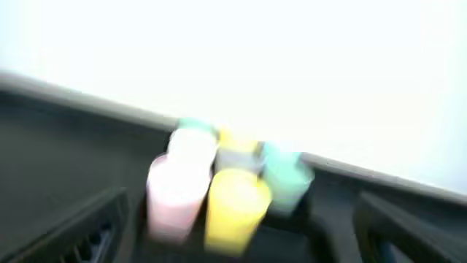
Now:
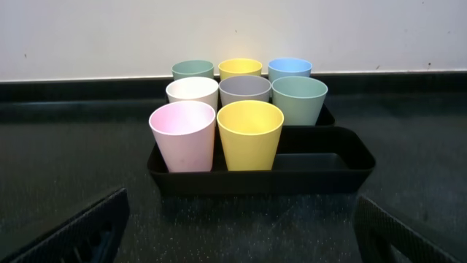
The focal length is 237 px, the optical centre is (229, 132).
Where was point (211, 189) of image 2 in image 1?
[186, 260]
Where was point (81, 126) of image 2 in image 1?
[72, 155]
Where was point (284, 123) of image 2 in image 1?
[266, 206]
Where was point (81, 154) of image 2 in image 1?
[65, 186]
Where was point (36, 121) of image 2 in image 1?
[29, 137]
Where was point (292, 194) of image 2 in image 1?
out of view
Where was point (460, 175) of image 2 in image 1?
out of view
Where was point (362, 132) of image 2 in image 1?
[332, 229]
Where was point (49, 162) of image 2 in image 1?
[30, 187]
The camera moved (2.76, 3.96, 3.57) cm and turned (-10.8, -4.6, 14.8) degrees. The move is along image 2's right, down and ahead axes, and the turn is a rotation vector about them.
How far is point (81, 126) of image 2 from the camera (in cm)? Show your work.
Match in image 1: (72, 155)
Lens distortion: small
Without the rotation = (72, 155) rotated by (10.8, 4.6, -14.8) degrees = (105, 145)
Disparity in x = 105 - 81 = 24 px
Pixels from centre = 105 - 229 = -124 px
Depth = (focal length × move right - pixels from centre × move ahead) / disparity = (237 × 2.76 - (-124) × 3.57) / 24 = (654.12 - (-442.68)) / 24 = 1096.8 / 24 = 45.7 cm
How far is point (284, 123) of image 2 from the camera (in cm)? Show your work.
Match in image 1: (266, 206)
Lens distortion: small
Without the rotation = (266, 206) rotated by (10.8, 4.6, -14.8) degrees = (296, 147)
Disparity in y = 147 - 123 = 24 px
Pixels from centre = 147 - 132 = 15 px
Depth = (focal length × move down - pixels from centre × move ahead) / disparity = (237 × 3.96 - 15 × 3.57) / 24 = (938.52 - 53.55) / 24 = 884.97 / 24 = 36.9 cm
